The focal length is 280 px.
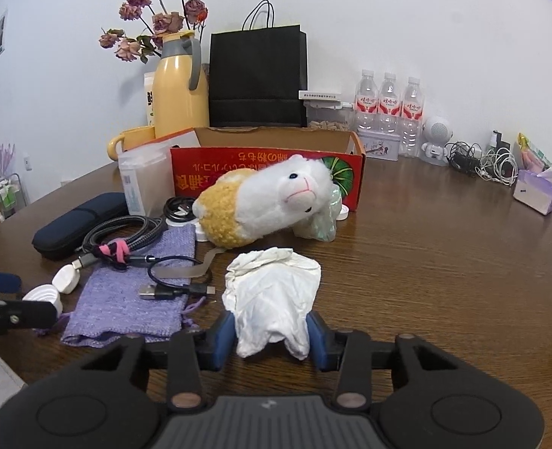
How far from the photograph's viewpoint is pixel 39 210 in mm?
376

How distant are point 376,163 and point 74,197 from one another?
617mm

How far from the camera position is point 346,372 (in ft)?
0.215

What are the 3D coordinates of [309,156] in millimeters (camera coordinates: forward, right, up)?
(311, 38, 78)

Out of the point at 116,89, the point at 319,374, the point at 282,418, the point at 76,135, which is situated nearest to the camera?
the point at 282,418

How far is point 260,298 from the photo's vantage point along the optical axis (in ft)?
0.447

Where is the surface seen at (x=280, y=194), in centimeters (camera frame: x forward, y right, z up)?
(20.6, 0.4, 2.2)

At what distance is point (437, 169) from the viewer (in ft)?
1.975

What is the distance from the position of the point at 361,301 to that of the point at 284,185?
3.99 inches

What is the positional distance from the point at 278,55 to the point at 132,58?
396 mm

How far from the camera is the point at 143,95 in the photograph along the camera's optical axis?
0.857 metres

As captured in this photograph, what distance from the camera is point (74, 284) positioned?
19.2cm

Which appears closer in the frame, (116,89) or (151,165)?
(151,165)

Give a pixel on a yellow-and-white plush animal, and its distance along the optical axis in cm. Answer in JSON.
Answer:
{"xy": [262, 205], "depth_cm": 21.4}

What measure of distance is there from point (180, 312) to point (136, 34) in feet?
3.446

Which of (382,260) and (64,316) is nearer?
(64,316)

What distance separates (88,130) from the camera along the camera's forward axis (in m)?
0.972

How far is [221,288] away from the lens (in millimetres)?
204

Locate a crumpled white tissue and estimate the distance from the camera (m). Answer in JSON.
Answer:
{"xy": [274, 292], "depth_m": 0.138}
